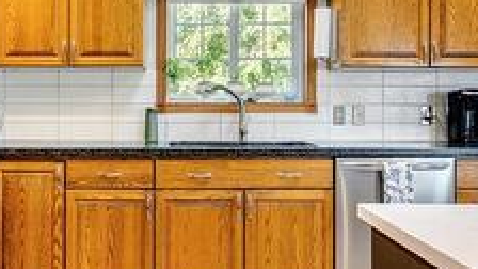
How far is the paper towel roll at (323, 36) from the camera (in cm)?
400.0
